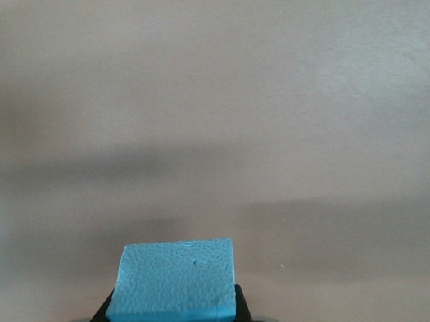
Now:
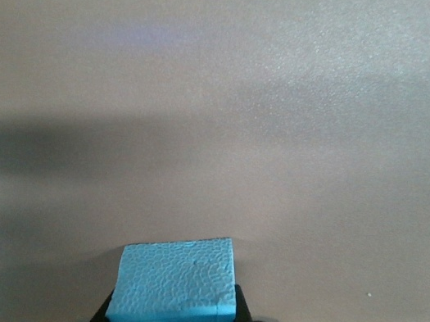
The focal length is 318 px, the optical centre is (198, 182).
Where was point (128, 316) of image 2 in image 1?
moved
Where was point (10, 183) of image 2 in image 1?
[62, 197]
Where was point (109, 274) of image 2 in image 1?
[117, 250]
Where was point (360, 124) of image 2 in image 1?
[255, 153]
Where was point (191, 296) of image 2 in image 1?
moved
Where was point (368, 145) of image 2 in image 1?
[263, 165]
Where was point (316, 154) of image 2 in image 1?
[230, 173]
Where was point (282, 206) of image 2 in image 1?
[214, 206]
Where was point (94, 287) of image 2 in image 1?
[109, 258]
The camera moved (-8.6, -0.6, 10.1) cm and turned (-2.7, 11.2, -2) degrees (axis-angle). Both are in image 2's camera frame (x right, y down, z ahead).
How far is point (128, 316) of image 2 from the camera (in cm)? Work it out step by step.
Match in image 1: it moved, so can't triangulate
Depth ~ 12.3 cm
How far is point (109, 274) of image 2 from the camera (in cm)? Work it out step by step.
Match in image 1: (117, 250)
Lens distortion: small
Without the rotation = (117, 250) rotated by (2.7, -11.2, 2) degrees = (45, 235)
Parallax in x = 45 - 109 = -64 px
Pixels from centre = 45 - 198 = -153 px
Depth = (focal length * move right - pixels from centre * move ahead) / parallax = (318 * (-8.6) - (-153) * 10.1) / (-64) = (-2734.8 - (-1545.3)) / (-64) = -1189.5 / (-64) = 18.6 cm
